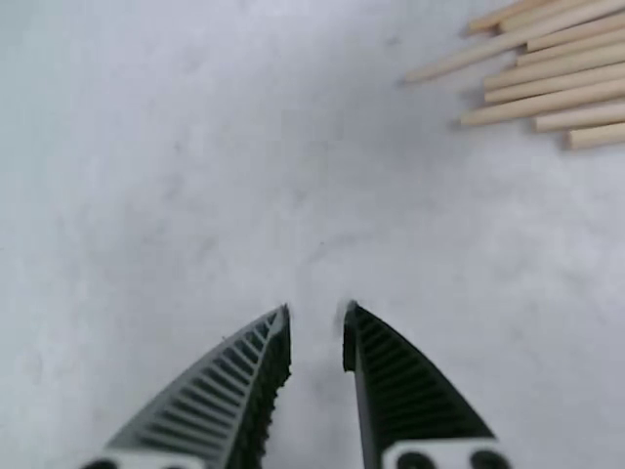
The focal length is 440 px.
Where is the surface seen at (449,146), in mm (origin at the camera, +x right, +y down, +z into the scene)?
(53, -35, 170)

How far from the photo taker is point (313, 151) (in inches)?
7.34

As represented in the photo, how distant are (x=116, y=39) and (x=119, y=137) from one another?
0.179 ft

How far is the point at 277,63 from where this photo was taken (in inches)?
7.88

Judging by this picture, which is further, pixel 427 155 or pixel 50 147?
pixel 50 147

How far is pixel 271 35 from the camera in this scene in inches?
8.13

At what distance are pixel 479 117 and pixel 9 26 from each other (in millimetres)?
276

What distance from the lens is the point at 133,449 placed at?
0.080 meters

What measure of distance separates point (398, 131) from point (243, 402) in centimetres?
12.3

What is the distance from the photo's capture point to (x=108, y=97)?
22.6 centimetres

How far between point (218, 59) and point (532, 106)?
14.0cm

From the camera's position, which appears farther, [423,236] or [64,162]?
[64,162]

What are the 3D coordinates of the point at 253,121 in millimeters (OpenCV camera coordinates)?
(-26, -52, 197)

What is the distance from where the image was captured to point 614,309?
143 millimetres

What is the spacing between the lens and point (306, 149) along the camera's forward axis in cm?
18.8

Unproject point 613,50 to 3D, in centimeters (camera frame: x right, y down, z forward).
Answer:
(10.7, -6.6, 15.6)

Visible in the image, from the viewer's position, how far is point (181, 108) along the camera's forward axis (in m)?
0.212

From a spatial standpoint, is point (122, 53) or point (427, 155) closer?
point (427, 155)

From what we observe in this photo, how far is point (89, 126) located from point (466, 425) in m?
0.225

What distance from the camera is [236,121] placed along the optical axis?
200 mm

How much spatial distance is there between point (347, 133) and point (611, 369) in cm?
12.5
